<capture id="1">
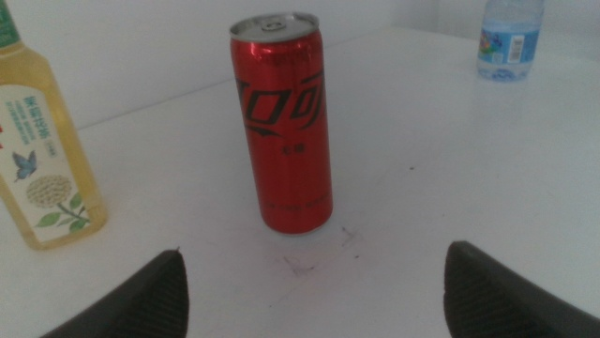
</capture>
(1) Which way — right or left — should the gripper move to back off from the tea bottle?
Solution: right
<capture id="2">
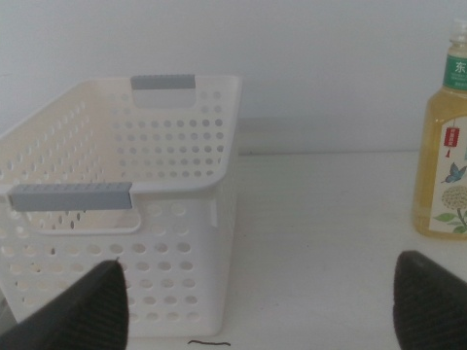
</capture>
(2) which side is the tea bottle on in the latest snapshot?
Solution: right
